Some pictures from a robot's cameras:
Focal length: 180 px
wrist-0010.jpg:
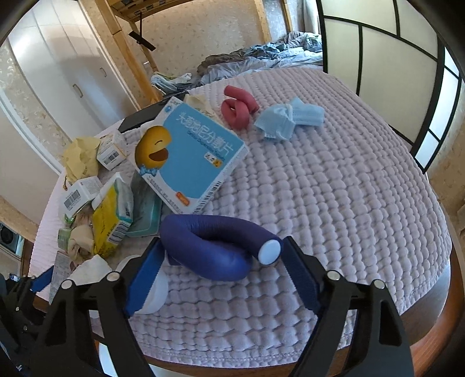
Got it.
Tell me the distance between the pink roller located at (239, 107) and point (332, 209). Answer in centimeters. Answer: 14.3 cm
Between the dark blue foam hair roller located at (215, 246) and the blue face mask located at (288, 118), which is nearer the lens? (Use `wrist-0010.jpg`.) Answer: the dark blue foam hair roller
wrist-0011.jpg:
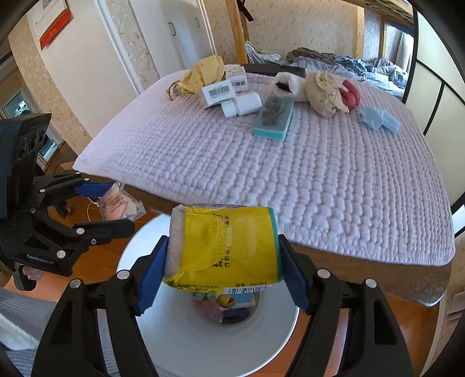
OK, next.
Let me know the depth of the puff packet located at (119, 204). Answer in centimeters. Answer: 14.3 cm
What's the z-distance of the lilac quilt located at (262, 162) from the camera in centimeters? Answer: 18.5 cm
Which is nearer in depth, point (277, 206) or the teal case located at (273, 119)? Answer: point (277, 206)
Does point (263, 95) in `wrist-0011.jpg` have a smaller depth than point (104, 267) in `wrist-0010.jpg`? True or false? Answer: false
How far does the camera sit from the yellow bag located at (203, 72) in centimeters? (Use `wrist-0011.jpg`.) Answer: 23.8 cm
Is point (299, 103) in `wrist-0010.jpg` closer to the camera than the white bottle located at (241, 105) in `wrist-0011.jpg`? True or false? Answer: true
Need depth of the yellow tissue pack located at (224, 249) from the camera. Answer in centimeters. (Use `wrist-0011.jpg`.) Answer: 9.7 cm
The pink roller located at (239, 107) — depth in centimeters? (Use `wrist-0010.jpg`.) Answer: 18.4 cm
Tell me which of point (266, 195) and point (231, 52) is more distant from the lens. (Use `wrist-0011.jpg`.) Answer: point (231, 52)
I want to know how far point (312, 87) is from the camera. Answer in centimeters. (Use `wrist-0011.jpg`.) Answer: 19.2 cm
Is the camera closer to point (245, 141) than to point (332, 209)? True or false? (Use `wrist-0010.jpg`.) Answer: false
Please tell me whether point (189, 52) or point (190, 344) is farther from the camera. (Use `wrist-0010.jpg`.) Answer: point (189, 52)
